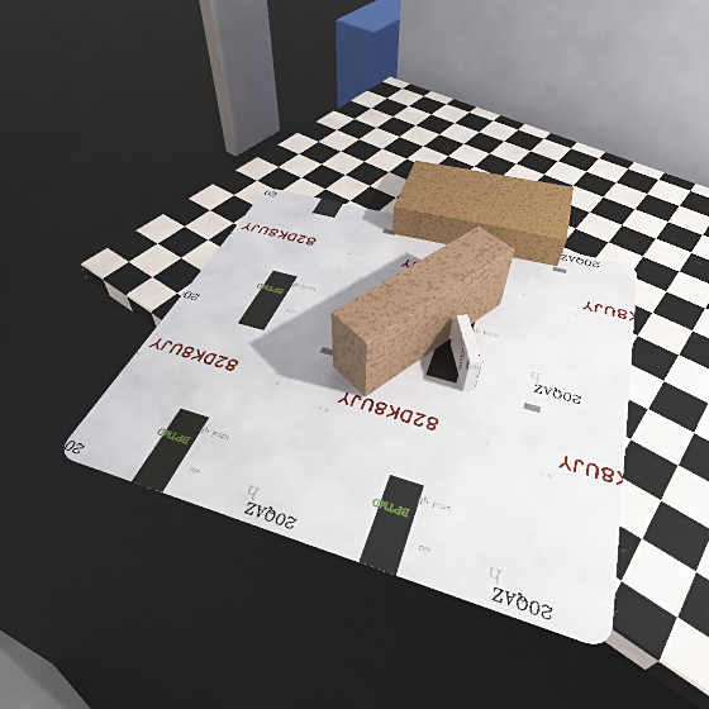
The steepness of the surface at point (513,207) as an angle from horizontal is 0 degrees.
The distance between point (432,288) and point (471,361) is 3.1in.
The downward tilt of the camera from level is 50 degrees.
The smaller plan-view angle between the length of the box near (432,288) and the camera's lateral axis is 40 degrees.
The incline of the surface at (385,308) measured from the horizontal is 0 degrees.
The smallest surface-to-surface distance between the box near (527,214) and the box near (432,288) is 2.3in.
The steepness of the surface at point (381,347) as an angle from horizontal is 90 degrees.
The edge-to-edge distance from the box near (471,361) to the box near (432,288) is 0.2in.
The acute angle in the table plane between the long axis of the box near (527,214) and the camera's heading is 72 degrees.
